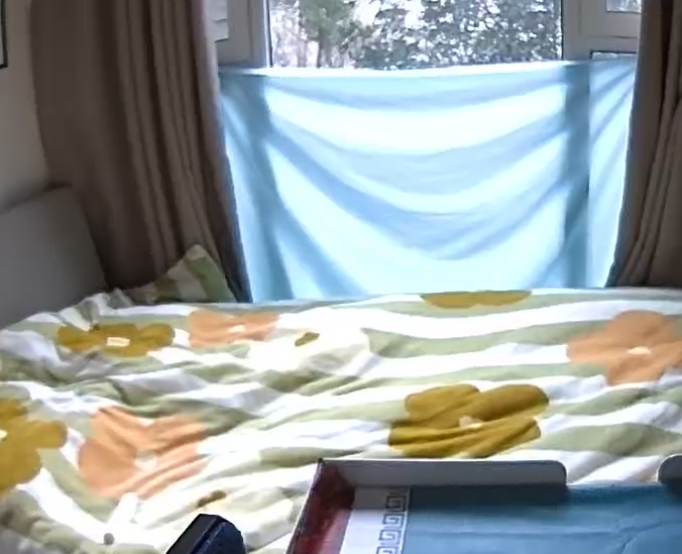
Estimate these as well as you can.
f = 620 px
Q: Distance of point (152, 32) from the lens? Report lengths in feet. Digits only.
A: 5.3
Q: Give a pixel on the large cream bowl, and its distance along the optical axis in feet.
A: Not in view.
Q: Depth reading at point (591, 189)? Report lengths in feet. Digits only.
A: 5.5
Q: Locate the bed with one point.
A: (348, 374)
